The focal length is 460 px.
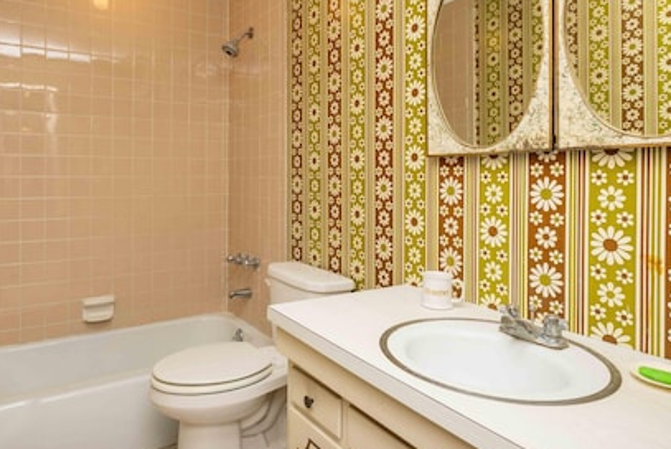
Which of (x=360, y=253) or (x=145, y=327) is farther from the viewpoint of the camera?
(x=145, y=327)

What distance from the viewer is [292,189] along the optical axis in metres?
2.12

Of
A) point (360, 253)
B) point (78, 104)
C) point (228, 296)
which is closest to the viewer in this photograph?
point (360, 253)

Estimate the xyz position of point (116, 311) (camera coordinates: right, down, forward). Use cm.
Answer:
(-116, 45, 239)

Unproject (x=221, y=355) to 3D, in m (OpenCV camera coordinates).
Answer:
(-0.45, 0.50, 1.80)

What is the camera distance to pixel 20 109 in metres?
2.02

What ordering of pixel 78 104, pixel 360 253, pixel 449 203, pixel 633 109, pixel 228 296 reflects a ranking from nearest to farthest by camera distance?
pixel 633 109 → pixel 449 203 → pixel 360 253 → pixel 78 104 → pixel 228 296

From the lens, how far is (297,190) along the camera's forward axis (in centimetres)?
208

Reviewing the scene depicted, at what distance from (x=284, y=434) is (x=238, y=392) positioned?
0.42m

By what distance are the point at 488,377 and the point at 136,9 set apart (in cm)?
234

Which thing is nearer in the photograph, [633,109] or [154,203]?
[633,109]

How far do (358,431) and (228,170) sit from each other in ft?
6.32

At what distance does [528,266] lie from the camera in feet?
4.07

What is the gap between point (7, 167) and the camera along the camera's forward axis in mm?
2022

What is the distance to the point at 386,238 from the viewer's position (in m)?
1.63

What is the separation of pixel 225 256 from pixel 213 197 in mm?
355

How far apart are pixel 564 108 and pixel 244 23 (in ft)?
6.12

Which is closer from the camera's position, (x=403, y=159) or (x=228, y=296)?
(x=403, y=159)

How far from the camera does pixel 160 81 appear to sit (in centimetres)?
239

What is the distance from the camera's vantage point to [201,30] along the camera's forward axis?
2503 millimetres

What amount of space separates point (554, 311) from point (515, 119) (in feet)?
1.54

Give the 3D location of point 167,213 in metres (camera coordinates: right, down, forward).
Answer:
(-0.94, -0.06, 2.50)

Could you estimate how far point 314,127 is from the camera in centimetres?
195
